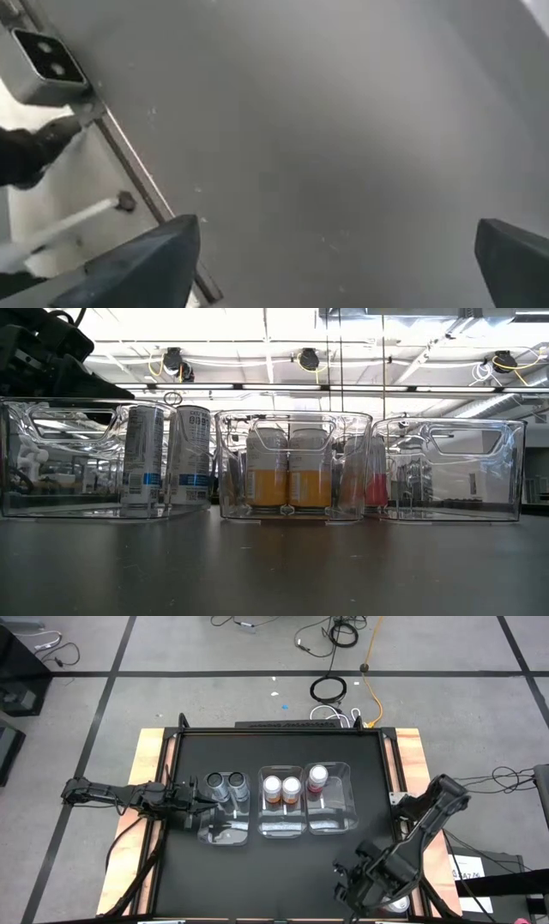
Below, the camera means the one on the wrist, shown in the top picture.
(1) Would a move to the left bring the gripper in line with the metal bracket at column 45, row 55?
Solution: Yep
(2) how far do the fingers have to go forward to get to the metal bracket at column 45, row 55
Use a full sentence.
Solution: Counting only the direction the gripper points, the metal bracket at column 45, row 55 is ahead of the jaw tips by 0.192 m.
